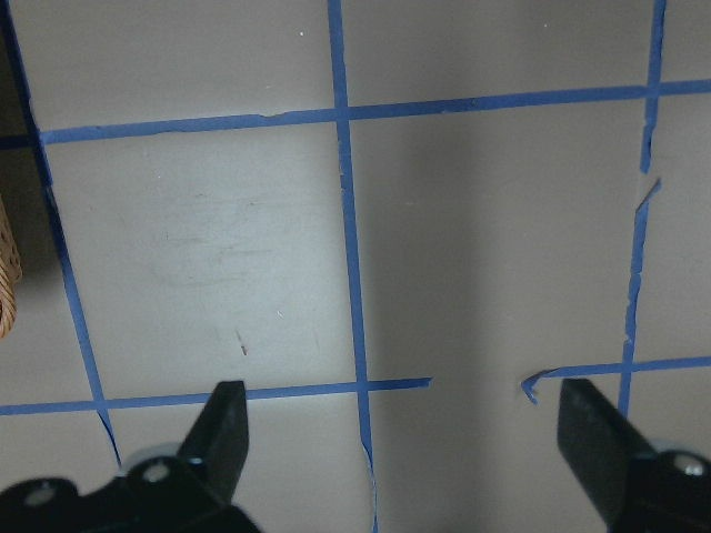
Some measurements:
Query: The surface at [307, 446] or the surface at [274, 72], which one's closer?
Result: surface at [274, 72]
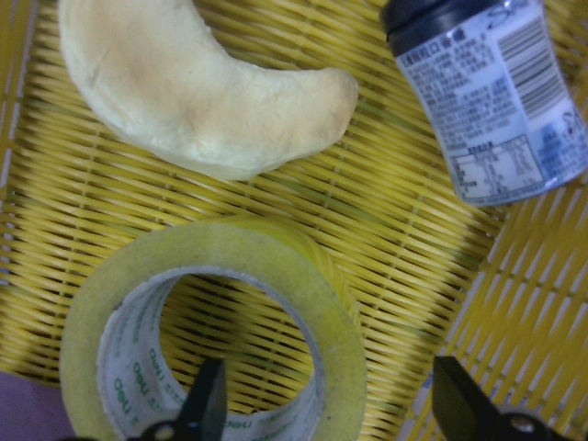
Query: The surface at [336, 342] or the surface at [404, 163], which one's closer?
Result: surface at [336, 342]
